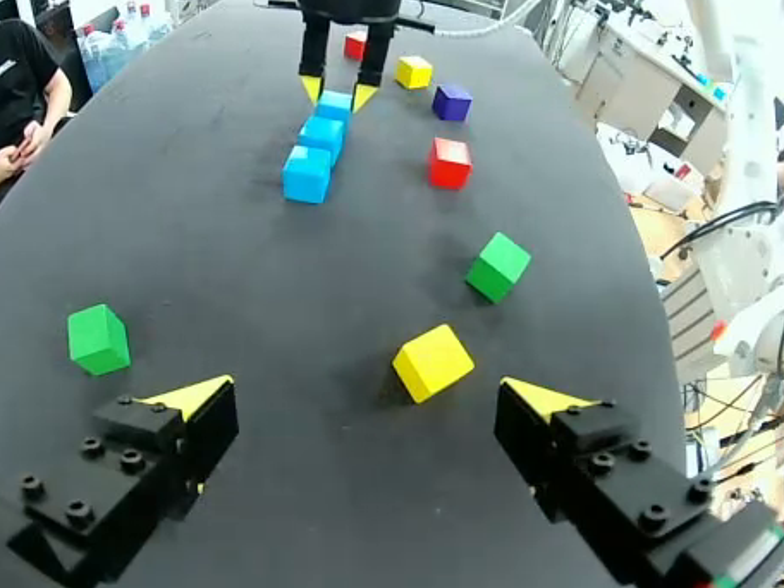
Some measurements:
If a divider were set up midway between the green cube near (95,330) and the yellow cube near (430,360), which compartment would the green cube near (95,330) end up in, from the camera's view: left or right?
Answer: Left
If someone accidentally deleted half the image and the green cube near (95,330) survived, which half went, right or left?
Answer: Right
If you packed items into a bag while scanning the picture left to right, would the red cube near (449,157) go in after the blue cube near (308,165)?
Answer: Yes
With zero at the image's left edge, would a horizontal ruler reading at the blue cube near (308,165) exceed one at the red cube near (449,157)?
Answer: No
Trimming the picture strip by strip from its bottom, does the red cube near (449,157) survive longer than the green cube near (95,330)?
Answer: Yes
